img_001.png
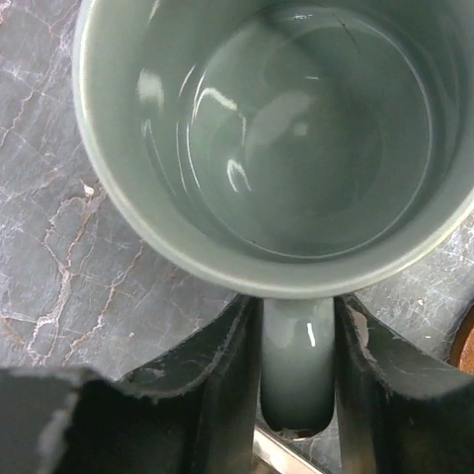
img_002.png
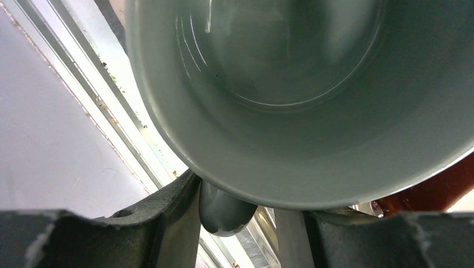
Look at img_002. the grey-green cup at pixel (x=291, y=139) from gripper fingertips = 6.4 cm
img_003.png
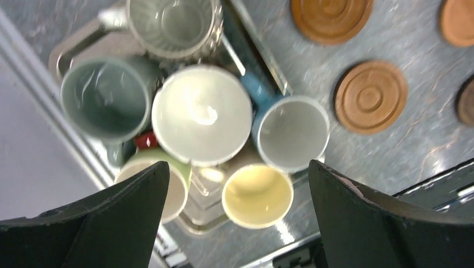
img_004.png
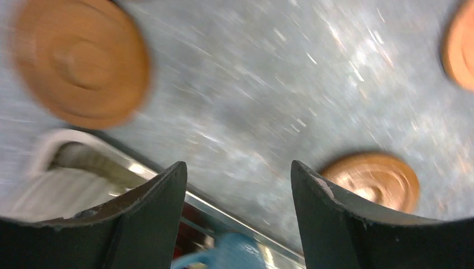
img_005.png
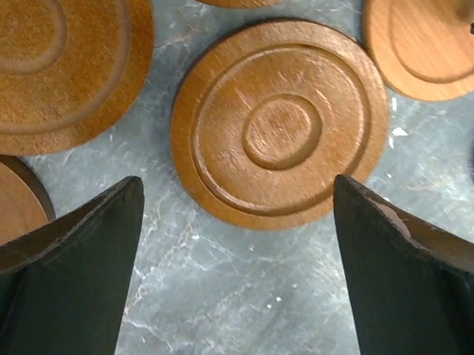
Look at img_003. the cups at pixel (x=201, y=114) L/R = Left
